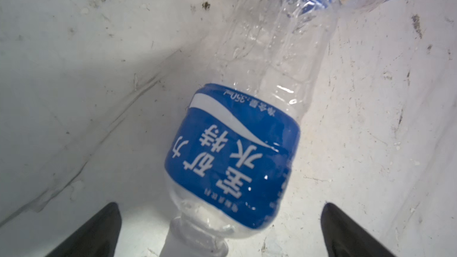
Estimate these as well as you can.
| the blue-labelled bottle near (230, 155) distance (gripper tips) (inches) | 1.3 |
